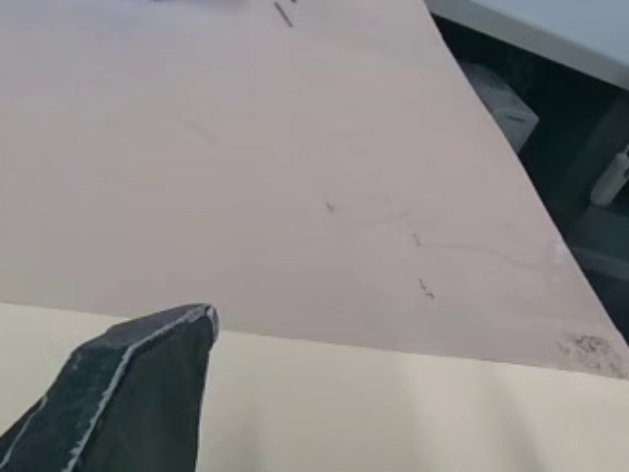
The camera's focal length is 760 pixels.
Comparing point (346, 263) and point (465, 457), the smaller distance from the camera belongs to point (465, 457).
The camera sees point (363, 453) at a depth of 18.7 centimeters.
The estimated depth of point (601, 20) from the camera is 86.7 centimeters.
The direct distance between point (396, 380) and point (601, 20) works out to 78.2 centimeters.
Seen from the camera, of point (396, 380) and point (156, 369) the further one is point (396, 380).
Measured in 3D, the distance from point (309, 279) to point (346, 263) is 2.0 centimeters.
The picture puts point (309, 279) at a depth of 24.6 centimeters.
